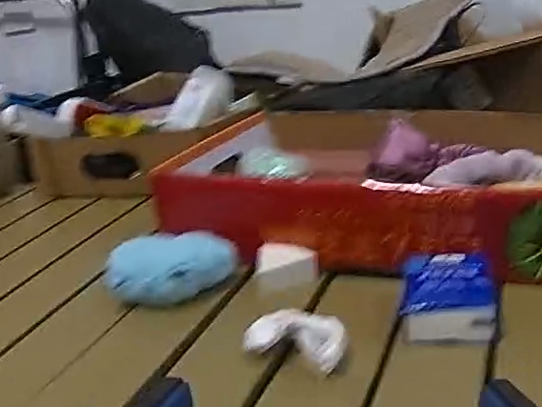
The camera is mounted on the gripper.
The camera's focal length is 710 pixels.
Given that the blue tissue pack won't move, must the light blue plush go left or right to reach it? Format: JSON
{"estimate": "right"}

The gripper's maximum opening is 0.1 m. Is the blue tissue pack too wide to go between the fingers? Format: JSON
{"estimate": false}

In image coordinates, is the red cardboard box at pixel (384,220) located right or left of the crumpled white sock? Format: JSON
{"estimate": "right"}

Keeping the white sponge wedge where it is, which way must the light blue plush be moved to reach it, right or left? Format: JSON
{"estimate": "right"}

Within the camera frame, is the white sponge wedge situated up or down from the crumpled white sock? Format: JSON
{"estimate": "up"}

